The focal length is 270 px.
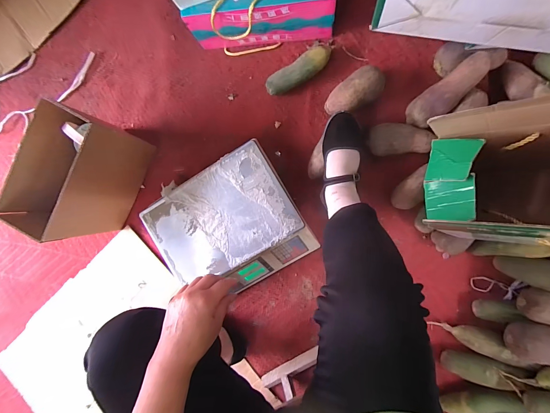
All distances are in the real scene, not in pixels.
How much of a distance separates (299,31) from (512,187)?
58.9 cm

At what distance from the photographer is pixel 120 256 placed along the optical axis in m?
0.793

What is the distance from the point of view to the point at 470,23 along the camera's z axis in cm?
36.3

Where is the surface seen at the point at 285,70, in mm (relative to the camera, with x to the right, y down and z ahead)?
(25, -327, 657)

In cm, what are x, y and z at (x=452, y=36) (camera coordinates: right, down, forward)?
(26.5, -25.5, 41.0)

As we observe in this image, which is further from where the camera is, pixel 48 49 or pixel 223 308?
pixel 48 49

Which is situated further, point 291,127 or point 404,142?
point 291,127

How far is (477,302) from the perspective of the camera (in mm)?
644

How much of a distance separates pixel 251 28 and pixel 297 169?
347 mm

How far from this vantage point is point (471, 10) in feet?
1.119

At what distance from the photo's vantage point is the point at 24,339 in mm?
877

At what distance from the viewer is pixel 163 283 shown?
0.806 meters

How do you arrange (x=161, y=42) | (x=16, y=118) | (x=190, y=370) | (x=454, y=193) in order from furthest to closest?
(x=16, y=118), (x=161, y=42), (x=454, y=193), (x=190, y=370)

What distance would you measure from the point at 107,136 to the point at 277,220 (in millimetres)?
411

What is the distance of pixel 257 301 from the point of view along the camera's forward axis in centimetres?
73.7

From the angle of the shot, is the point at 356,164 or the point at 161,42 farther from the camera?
the point at 161,42

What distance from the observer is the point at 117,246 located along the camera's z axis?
79.2 cm

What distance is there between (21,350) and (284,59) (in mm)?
1202

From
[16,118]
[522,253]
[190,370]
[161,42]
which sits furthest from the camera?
[16,118]

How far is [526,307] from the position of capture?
22.24 inches

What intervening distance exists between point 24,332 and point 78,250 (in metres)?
0.362

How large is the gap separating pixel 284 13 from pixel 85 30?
639 millimetres

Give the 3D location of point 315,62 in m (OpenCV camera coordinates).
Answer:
(0.097, -0.341, 0.650)
